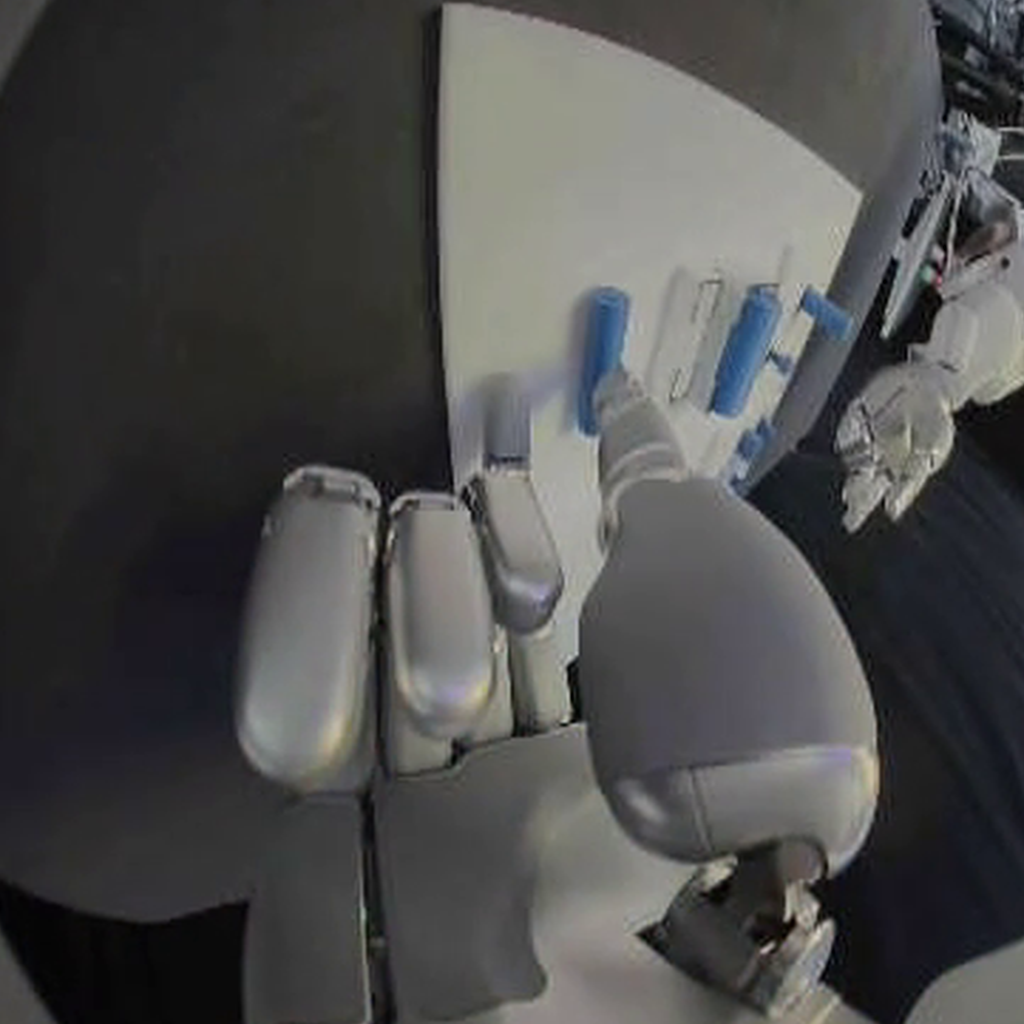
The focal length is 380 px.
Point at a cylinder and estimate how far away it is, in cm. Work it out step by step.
Location: (744, 344)
Edge pixels: (721, 416), (769, 289)
Size in the image = √((769 − 721)² + (416 − 289)²) = 136 px
True size ≈ 6.5 cm
Depth = focal length × true size ÷ size in the image = 380 × 6.5 ÷ 136 = 18.2 cm
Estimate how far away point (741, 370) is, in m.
0.193
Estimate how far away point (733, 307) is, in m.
0.175
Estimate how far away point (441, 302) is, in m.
0.100
